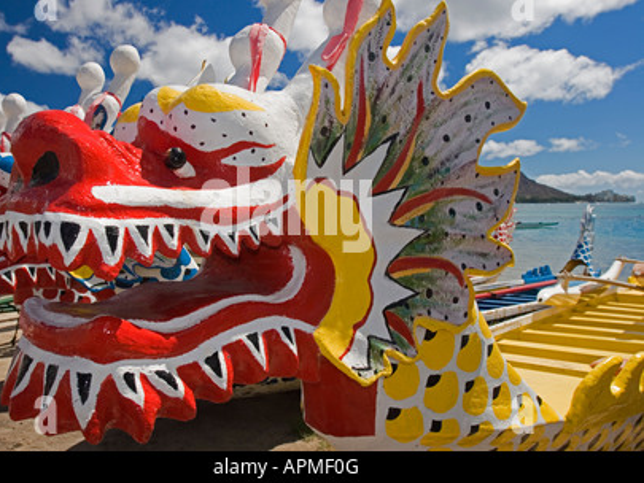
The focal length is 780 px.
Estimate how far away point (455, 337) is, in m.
1.505
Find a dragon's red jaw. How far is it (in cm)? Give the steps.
Pixel: (172, 342)
Endpoints: (3, 396), (328, 294)
Apparent size = √((328 − 3)² + (396 − 294)²) = 341 px
Physical size ≈ 56.4 cm
Depth = focal length × physical size / apparent size = 780 × 56.4 / 341 = 129.0 cm
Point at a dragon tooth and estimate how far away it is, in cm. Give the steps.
Pixel: (85, 396)
Endpoints: (83, 429), (85, 374)
Apparent size = √((85 − 83)² + (429 − 374)²) = 55 px
Physical size ≈ 8.6 cm
Depth = focal length × physical size / apparent size = 780 × 8.6 / 55 = 122.0 cm
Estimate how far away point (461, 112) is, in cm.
147.8
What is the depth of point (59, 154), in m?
1.242
